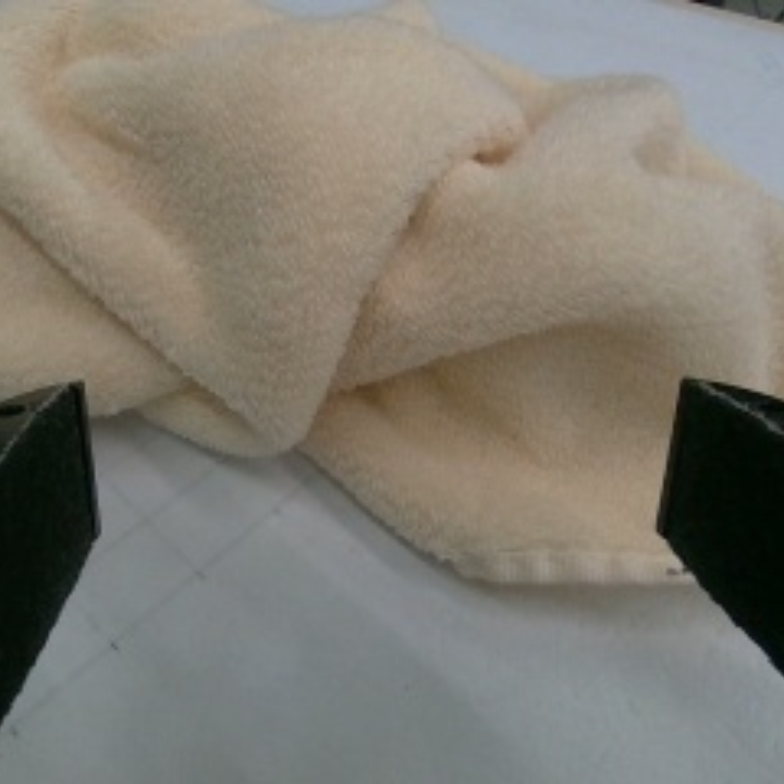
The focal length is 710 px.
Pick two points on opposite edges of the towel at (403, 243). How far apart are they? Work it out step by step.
True size ≈ 10.2 cm
Endpoints: (336, 478), (460, 48)
Size in the image = √((460 - 336)² + (478 - 48)²) = 448 px
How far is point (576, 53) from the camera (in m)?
0.347
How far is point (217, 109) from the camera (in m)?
0.145
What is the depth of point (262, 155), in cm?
14.2
